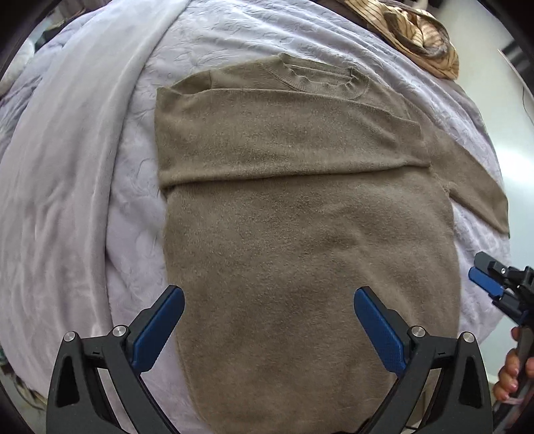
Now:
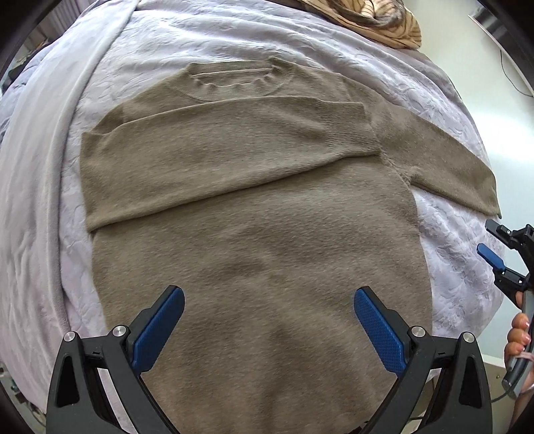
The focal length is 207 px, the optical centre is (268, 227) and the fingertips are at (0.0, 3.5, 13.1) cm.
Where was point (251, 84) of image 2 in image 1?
[337, 87]
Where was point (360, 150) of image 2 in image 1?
[417, 161]
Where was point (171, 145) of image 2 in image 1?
[271, 120]
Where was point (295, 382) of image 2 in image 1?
[362, 359]
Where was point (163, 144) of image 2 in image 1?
[262, 118]
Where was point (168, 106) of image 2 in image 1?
[262, 85]
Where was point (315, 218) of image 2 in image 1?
[392, 208]
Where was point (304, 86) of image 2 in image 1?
[377, 99]
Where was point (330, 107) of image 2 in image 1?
[398, 122]
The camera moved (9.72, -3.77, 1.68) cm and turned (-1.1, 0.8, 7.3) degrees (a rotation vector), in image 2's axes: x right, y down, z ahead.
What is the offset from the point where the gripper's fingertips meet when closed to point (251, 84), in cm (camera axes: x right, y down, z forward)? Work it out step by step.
In image 1: (337, 87)
Lens distortion: too large to triangulate
Estimated depth ≈ 23.0 cm
Right of the camera ≈ -2.3 cm
Down from the camera ≈ -19.2 cm
Offset = (right, down, depth) − fingertips = (-2.3, -19.2, 23.0) − (0.0, 3.5, 13.1) = (-2.3, -22.7, 9.9) cm
If I closed now, would that point be between the fingertips? no
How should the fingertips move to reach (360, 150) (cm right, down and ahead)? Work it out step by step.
In image 1: (417, 161)
Lens distortion: too large to triangulate
Estimated depth ≈ 23.4 cm
Right of the camera ≈ 11.9 cm
Down from the camera ≈ -9.9 cm
Offset = (right, down, depth) − fingertips = (11.9, -9.9, 23.4) − (0.0, 3.5, 13.1) = (11.9, -13.4, 10.3) cm
If I closed now, would that point be between the fingertips? no
